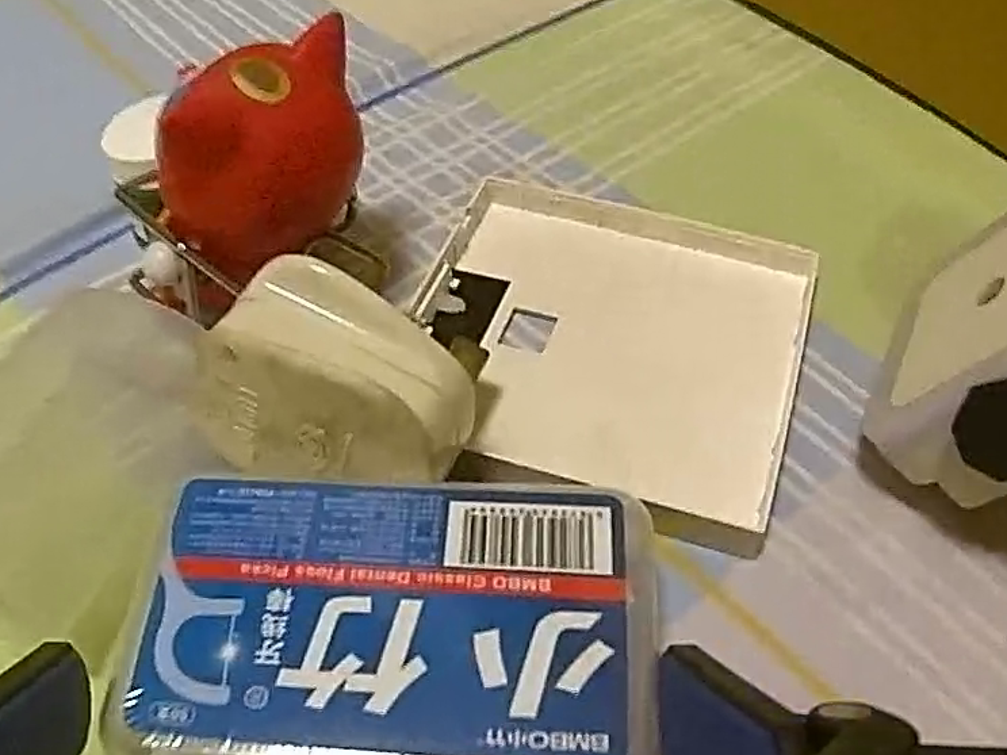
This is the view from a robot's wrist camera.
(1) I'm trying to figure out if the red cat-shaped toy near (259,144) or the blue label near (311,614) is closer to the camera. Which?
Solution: the blue label
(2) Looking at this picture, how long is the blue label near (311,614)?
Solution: 2.9 inches
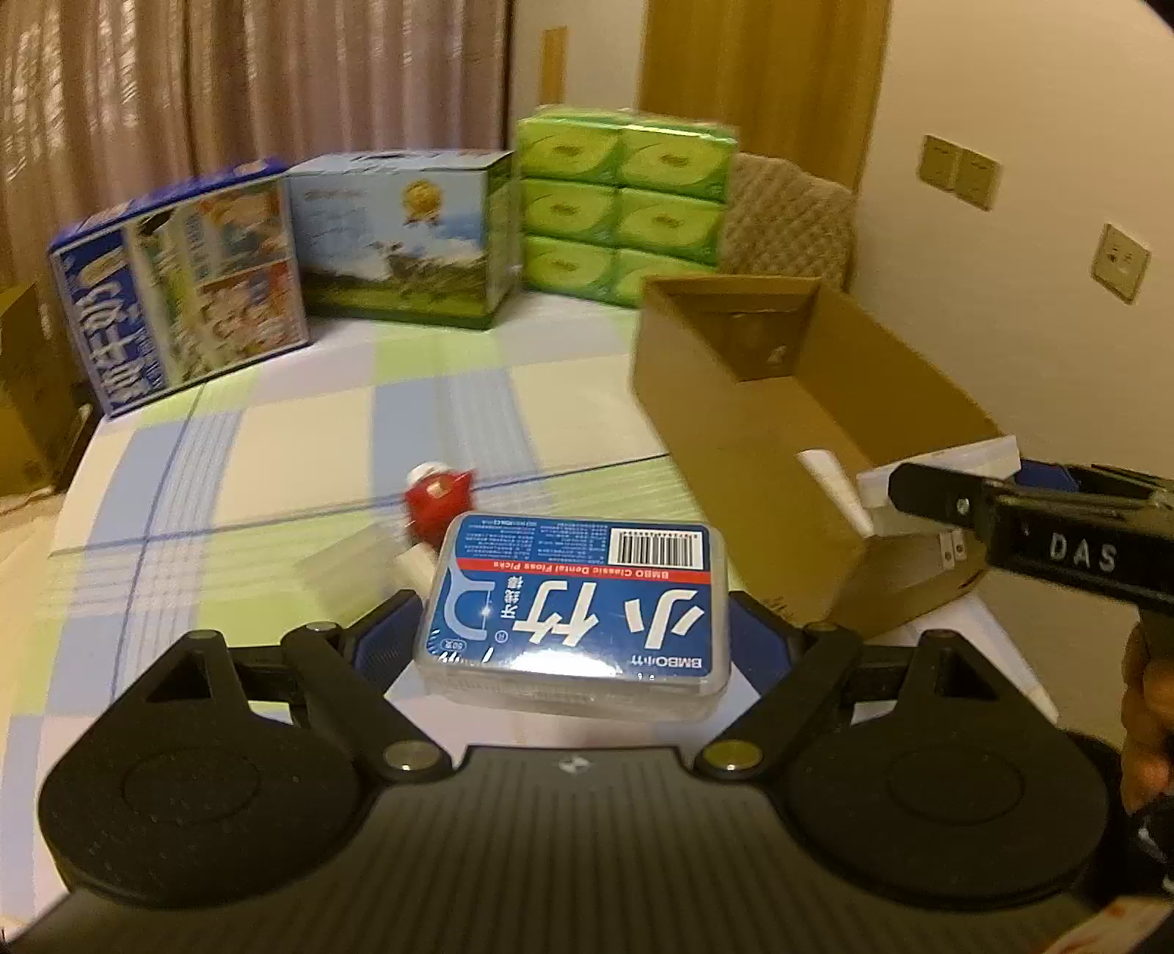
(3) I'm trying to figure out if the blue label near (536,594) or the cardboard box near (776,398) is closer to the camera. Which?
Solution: the blue label
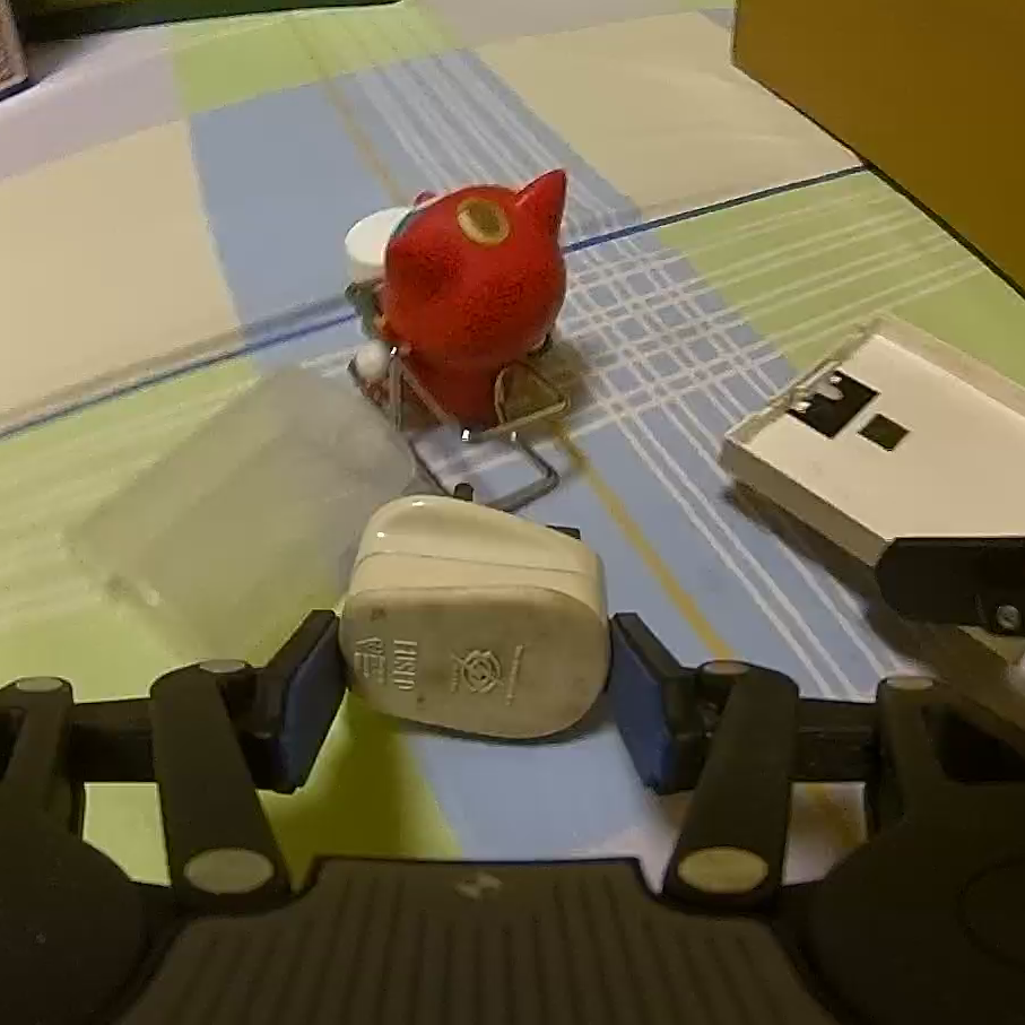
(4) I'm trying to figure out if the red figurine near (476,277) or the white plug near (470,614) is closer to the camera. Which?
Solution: the white plug
